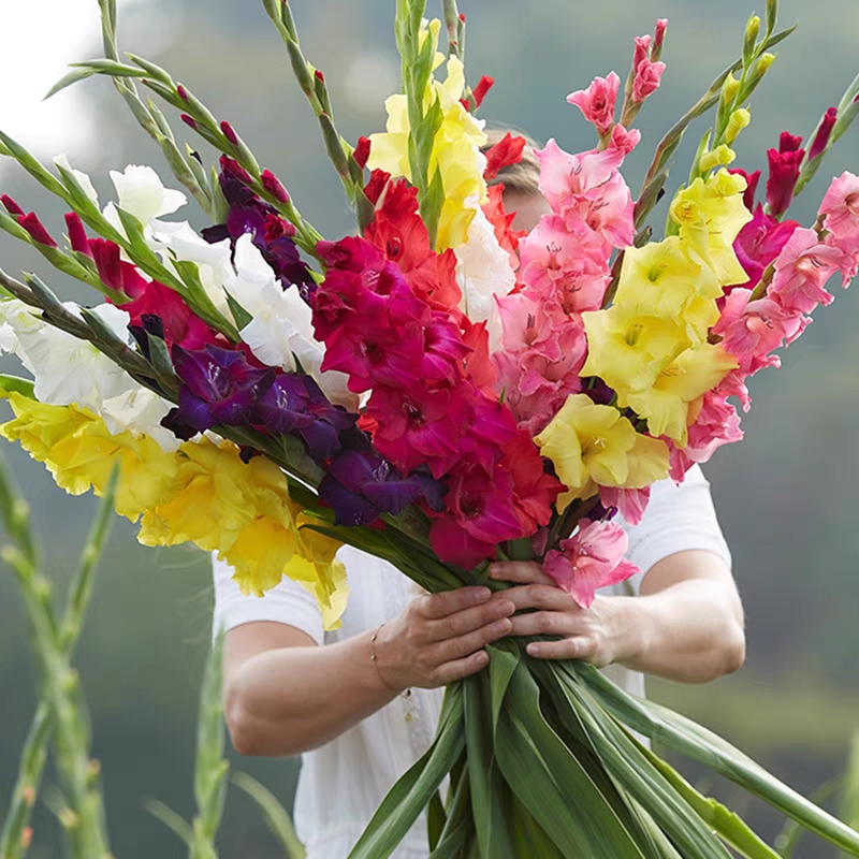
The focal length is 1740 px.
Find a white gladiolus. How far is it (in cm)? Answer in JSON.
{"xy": [280, 322], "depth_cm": 184.0}
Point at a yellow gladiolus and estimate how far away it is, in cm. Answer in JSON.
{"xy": [445, 149], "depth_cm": 191.1}
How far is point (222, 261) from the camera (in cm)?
186.6
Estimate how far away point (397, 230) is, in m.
1.87
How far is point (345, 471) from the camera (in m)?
1.84
